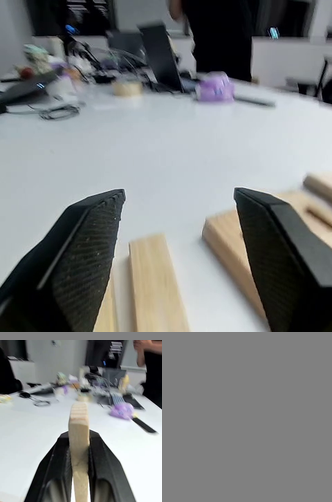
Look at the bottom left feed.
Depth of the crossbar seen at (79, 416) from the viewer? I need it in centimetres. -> That's 6.4 cm.
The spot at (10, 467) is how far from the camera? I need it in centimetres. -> I'd say 26.4 cm.
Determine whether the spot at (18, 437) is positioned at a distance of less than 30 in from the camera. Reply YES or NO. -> YES
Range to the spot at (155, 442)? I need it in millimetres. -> I'd say 401 mm.
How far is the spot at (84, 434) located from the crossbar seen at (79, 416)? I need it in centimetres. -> My estimate is 1.2 cm.
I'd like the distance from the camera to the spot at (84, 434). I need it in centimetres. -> Estimated at 6.3 cm.
